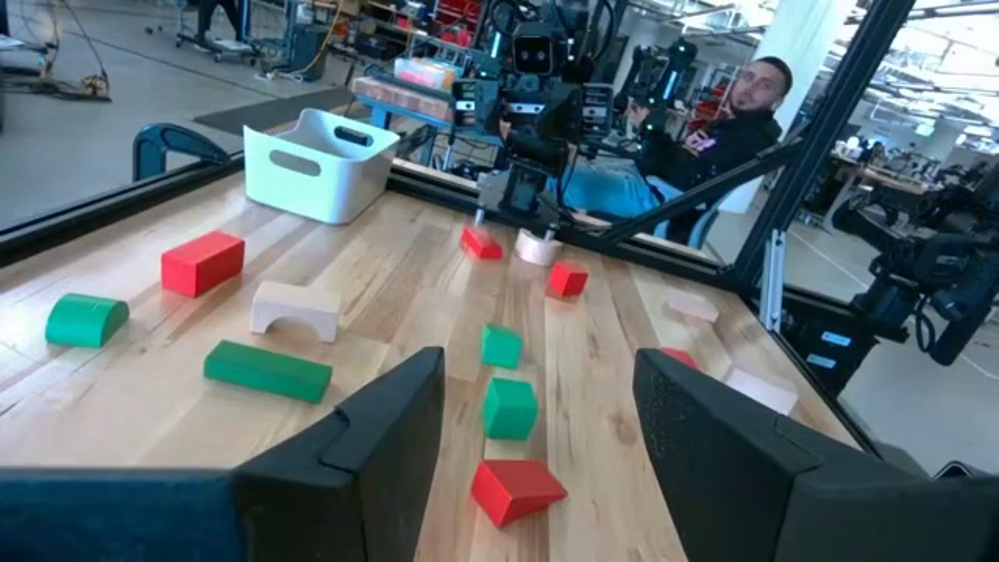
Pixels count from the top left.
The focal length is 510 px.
The forward offset of the green cube at column 511, row 403 from the gripper's fingertips along the gripper's axis is 8 inches.
Seen from the camera, the red block at column 203, row 263 lies at a depth of 15 inches.
Ignoring sideways offset, the green bar at column 244, row 366 is ahead of the fingertips along the gripper's pointing direction by 7 inches.
I need to move sideways to line up with the green bar at column 244, row 366, and the move is 7 inches to the left.
From the hand's current position, the red block at column 203, row 263 is to the left.
Measured in the wrist cam image, the green cube at column 511, row 403's vertical distance from the end effector's aim line is 5 inches down.
